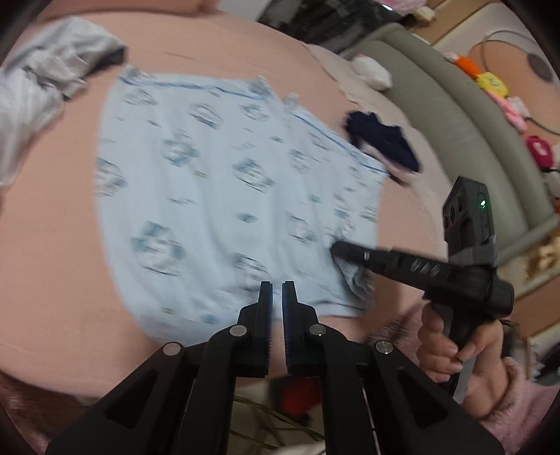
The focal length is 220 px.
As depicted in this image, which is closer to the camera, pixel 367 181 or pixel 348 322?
pixel 348 322

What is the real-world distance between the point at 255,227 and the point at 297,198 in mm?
63

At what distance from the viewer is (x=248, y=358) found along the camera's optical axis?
0.070 m

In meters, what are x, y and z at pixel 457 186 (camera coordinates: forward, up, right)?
(0.152, 0.046, 0.178)

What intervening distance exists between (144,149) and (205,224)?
9.3 cm

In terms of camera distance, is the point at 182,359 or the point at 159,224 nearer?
the point at 182,359

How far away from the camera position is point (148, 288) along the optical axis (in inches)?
4.74

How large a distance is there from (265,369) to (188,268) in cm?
9.3

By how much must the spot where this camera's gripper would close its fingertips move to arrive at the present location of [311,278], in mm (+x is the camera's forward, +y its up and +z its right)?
(57, -5, 32)

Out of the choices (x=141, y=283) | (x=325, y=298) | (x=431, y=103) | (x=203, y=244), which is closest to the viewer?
(x=141, y=283)

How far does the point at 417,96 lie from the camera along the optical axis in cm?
69.9

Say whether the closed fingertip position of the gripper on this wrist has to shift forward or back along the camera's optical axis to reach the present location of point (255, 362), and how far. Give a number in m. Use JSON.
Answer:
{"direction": "back", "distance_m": 0.062}

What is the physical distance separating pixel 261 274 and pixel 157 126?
17.4 cm

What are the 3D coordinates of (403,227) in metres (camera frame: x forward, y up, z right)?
(0.358, 0.011, 0.242)

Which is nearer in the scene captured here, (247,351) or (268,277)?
(247,351)

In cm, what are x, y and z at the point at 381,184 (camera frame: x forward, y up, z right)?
(38.3, 9.5, 20.9)

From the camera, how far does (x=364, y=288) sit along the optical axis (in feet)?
0.700

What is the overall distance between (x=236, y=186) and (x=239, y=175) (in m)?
0.014

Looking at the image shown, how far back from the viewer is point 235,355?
7.0cm

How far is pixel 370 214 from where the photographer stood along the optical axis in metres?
0.303

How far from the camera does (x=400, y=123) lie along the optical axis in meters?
0.670

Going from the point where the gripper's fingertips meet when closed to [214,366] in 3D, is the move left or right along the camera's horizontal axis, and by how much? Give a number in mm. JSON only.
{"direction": "left", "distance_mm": 20}

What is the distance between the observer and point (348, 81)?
0.686m

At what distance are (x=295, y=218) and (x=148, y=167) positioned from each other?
5.58 inches

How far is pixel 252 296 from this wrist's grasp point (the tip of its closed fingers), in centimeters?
2.9

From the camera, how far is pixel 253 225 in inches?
7.07

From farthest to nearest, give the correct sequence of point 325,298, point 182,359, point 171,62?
point 171,62 > point 325,298 > point 182,359
